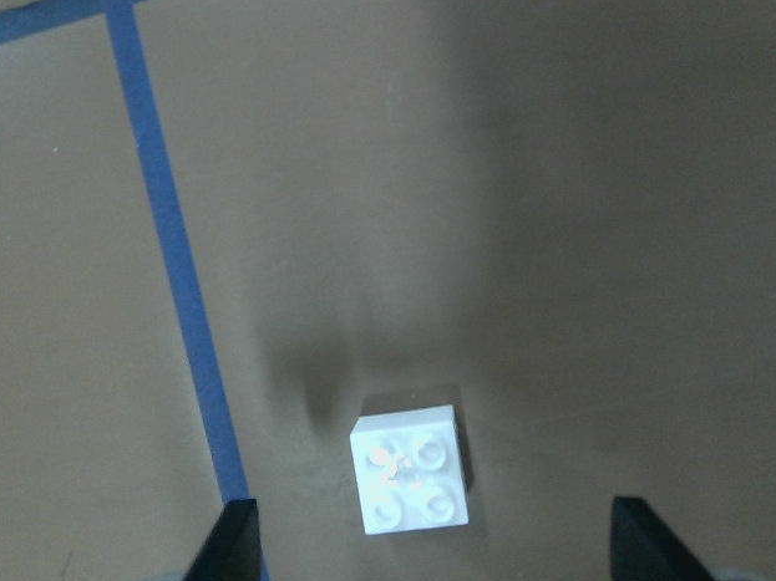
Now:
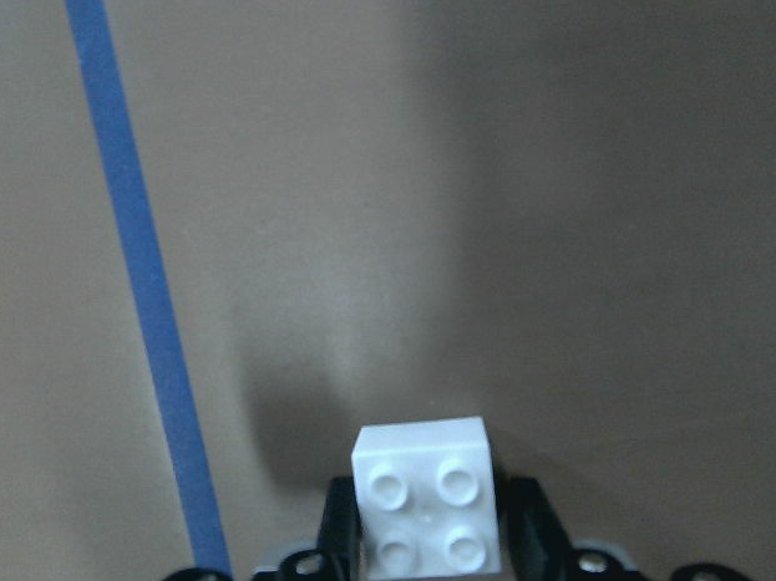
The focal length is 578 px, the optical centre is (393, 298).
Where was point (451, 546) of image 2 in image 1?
[428, 504]
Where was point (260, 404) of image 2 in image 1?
[280, 403]
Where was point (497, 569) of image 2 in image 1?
[465, 520]
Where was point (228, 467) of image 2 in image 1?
[255, 454]
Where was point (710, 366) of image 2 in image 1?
[626, 359]
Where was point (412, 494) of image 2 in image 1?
[397, 464]
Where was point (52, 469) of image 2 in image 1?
[116, 462]
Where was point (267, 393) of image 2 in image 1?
[284, 394]
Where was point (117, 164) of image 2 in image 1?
[166, 221]
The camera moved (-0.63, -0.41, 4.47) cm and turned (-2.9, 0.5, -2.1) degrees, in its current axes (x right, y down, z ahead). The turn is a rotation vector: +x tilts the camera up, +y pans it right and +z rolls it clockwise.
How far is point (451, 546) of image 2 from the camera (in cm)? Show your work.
Same point in image 1: (428, 504)
Lens distortion: small
Without the rotation = (428, 504) rotated by (2.9, -0.5, 2.1) degrees = (415, 473)
Shift in y = 473 - 546 = -73 px
Pixels from centre = 473 - 298 = 175 px
Depth = (focal length × move down - pixels from centre × move ahead) / shift = (578 × (-0.41) - 175 × 4.47) / (-73) = (-236.98 - 782.25) / (-73) = -1019.23 / (-73) = 14.0 cm
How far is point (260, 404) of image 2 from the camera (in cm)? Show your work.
Same point in image 1: (280, 403)
Lens distortion: small
Without the rotation = (280, 403) rotated by (2.9, -0.5, 2.1) degrees = (272, 369)
Shift in y = 369 - 404 = -35 px
Pixels from centre = 369 - 298 = 71 px
Depth = (focal length × move down - pixels from centre × move ahead) / shift = (578 × (-0.41) - 71 × 4.47) / (-35) = (-236.98 - 317.37) / (-35) = -554.35 / (-35) = 15.8 cm
